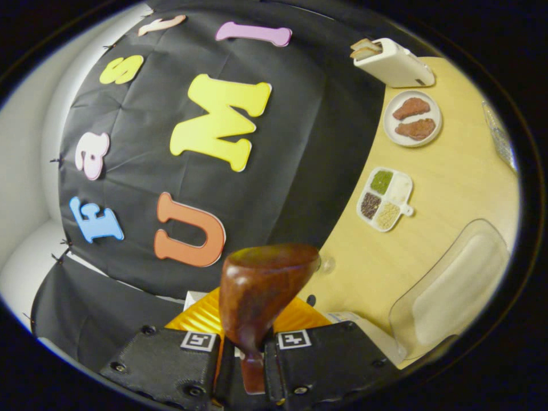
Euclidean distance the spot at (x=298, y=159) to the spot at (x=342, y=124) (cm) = 22.7
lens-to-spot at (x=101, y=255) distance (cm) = 54.6
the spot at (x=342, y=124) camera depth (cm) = 55.5
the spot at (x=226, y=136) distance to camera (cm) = 55.4
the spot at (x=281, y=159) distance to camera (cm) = 58.9
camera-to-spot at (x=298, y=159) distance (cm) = 59.0
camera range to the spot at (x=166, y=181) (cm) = 56.7
